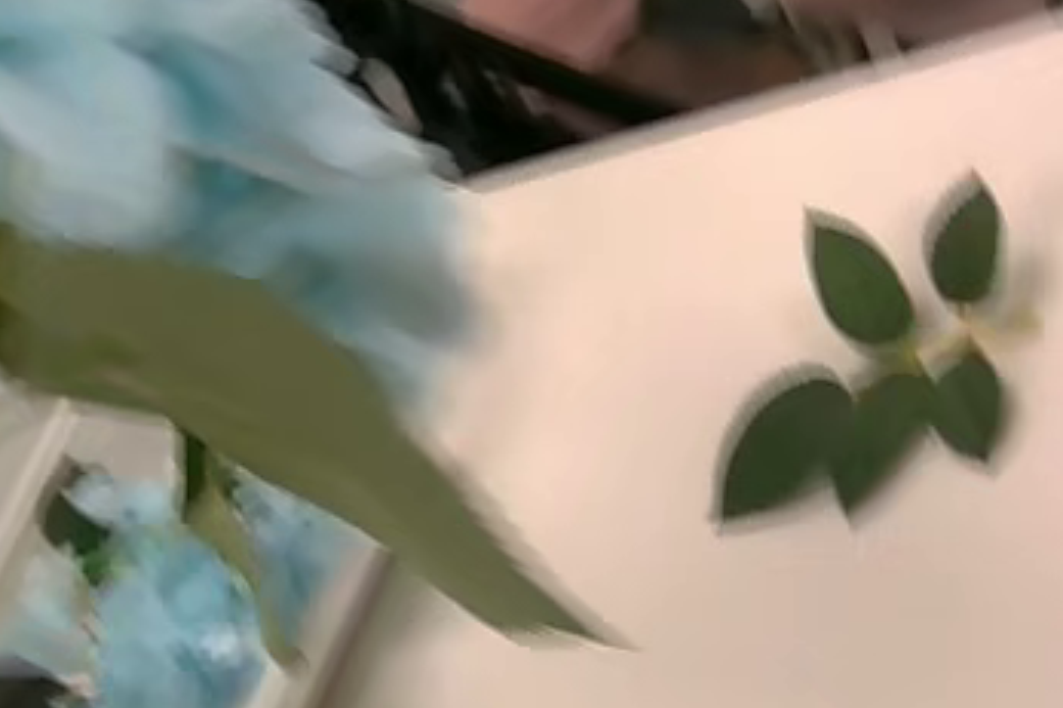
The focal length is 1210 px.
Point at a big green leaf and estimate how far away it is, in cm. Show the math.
Location: (850, 274)
Edges: (823, 216), (887, 345)
Apparent size = √((887 − 823)² + (345 − 216)²) = 144 px
Real size ≈ 5.5 cm
Distance = focal length × real size / apparent size = 1210 × 5.5 / 144 = 46.2 cm
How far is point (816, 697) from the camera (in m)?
0.412
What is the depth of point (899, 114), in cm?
50.0
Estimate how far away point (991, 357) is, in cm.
41.7
